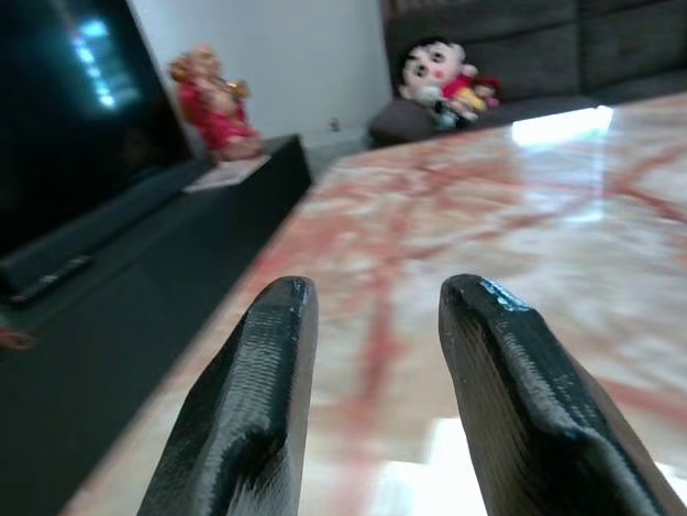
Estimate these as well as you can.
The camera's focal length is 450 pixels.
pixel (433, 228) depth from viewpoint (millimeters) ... 442
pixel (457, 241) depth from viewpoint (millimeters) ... 403
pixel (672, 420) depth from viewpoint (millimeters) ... 202
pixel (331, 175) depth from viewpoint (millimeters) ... 730
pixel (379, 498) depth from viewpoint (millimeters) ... 201
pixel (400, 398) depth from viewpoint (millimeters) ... 255
